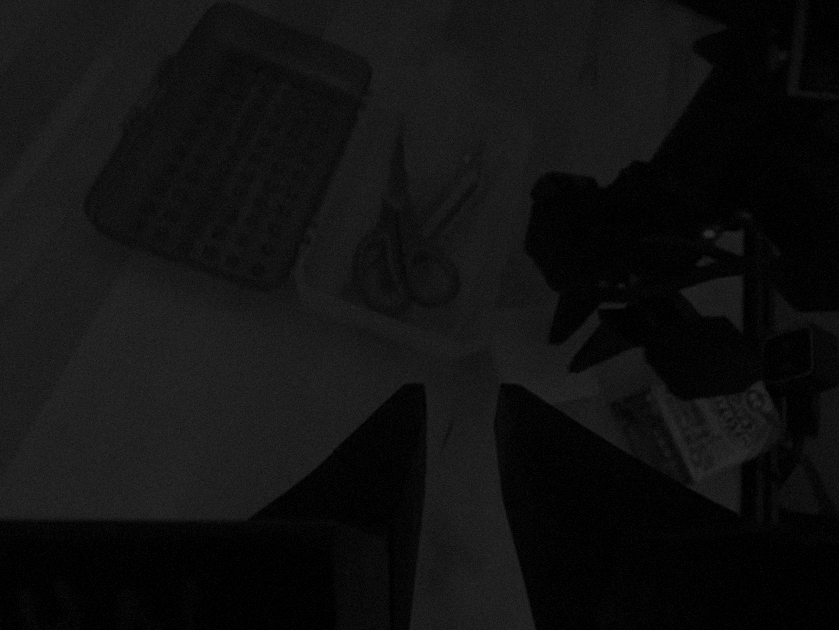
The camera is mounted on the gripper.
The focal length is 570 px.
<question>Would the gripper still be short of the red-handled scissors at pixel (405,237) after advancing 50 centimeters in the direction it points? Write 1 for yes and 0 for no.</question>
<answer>0</answer>
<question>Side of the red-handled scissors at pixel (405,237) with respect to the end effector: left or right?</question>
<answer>left</answer>
